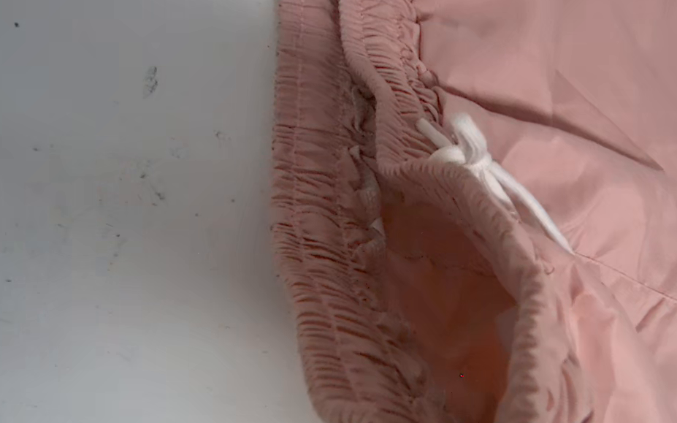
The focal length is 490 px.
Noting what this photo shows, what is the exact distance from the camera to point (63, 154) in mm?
214

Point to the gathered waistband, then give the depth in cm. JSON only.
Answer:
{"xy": [346, 150], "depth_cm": 22.4}

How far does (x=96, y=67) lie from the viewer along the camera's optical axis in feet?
0.734

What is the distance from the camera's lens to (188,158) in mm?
225

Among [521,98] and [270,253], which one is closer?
[270,253]

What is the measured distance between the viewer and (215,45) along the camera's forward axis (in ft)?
0.783

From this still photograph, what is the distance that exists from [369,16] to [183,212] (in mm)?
115

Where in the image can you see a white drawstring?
[481,166]

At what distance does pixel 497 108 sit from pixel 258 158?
12.5cm

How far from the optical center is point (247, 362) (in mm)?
214

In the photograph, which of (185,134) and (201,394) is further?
(185,134)

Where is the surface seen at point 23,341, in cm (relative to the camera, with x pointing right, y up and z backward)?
(-10.2, -4.3, -19.8)

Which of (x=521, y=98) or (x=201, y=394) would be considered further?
(x=521, y=98)

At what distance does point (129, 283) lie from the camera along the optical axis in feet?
0.688

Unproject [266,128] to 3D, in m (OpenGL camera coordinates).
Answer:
(-0.028, 0.033, -0.237)

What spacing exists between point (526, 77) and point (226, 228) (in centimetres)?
17.3

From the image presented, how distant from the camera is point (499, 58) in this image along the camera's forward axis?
0.262 meters

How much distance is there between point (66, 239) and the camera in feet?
0.681
